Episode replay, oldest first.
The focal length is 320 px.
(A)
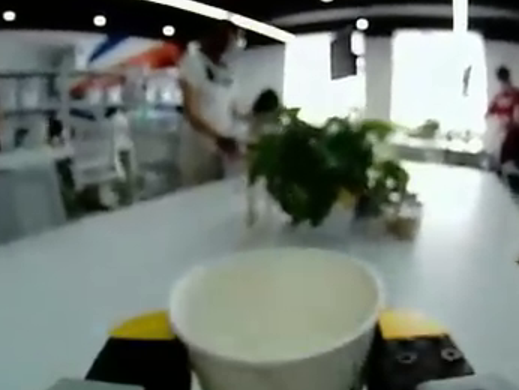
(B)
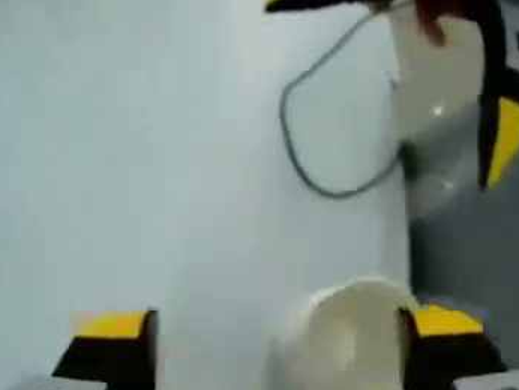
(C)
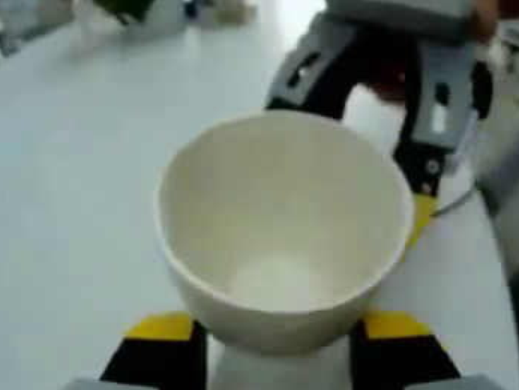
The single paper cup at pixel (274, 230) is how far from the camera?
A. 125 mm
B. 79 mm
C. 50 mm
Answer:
A
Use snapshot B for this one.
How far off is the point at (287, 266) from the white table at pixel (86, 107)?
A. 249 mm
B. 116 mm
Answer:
A
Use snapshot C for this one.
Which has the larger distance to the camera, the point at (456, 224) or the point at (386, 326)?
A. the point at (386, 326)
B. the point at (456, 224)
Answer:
B
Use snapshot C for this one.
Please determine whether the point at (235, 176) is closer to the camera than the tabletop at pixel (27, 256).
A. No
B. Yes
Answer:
B
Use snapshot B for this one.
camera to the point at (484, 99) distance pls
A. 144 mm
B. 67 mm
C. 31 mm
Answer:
A
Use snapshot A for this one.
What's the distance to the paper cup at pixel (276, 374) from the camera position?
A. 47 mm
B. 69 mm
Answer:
B
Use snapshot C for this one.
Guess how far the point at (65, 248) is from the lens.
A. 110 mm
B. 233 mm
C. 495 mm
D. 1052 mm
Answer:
B
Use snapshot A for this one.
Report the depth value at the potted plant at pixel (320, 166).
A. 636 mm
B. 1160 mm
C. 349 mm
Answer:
A
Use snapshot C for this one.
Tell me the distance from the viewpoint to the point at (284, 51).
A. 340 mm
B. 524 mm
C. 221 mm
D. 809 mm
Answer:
B
